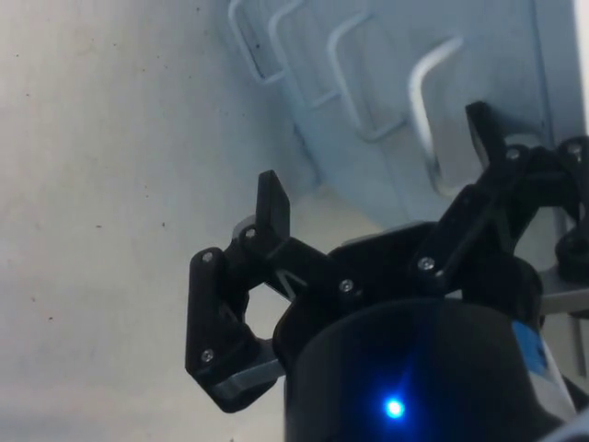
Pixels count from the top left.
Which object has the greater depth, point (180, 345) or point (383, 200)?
point (180, 345)

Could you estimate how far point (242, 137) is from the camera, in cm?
51.2 centimetres

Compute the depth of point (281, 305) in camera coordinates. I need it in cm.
61.8 centimetres

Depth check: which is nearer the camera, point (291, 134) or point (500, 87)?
point (500, 87)

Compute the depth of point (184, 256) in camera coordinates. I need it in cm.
54.2 centimetres

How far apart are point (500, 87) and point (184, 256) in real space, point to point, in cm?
37.4 centimetres

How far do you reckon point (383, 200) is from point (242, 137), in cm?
15.7 centimetres

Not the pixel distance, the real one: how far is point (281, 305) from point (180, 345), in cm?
11.5 centimetres

